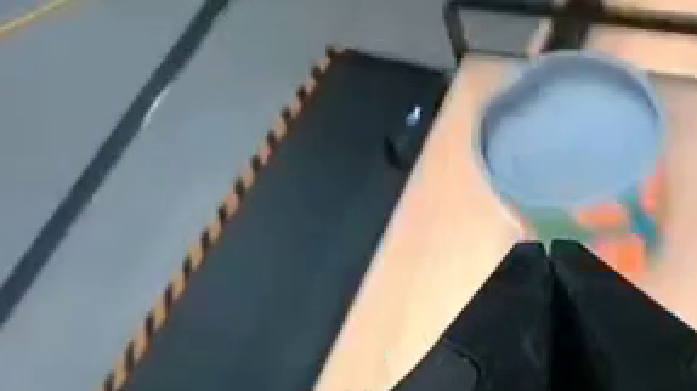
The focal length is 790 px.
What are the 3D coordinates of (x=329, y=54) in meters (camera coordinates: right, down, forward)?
(-0.040, -0.327, 1.827)

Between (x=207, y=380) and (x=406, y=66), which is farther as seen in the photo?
(x=406, y=66)

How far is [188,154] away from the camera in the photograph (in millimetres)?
1834

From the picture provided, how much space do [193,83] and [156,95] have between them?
0.305ft

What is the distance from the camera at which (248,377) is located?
4.765 ft

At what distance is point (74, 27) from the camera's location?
7.320 ft

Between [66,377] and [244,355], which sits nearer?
[244,355]

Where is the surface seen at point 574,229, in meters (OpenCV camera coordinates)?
(0.070, 0.011, 0.238)

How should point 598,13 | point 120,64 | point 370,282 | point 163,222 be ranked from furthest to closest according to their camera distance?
point 120,64, point 163,222, point 598,13, point 370,282

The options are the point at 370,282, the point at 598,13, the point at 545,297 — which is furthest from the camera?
the point at 598,13

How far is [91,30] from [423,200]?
6.764 ft

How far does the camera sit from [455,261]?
12.06 inches

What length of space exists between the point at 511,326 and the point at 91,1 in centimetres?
237.9

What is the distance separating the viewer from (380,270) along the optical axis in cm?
31.5

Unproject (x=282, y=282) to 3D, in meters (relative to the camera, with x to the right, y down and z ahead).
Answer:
(-0.116, 0.162, 1.533)

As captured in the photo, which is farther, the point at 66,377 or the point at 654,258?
the point at 66,377

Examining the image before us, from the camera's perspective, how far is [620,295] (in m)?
0.084

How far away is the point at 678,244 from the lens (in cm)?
27.7

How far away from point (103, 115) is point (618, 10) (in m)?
1.673

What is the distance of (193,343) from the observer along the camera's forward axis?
1.534 m

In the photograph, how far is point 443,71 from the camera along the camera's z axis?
167.9 centimetres

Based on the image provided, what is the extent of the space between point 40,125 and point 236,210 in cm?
69.1

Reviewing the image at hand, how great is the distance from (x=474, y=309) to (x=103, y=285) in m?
1.720
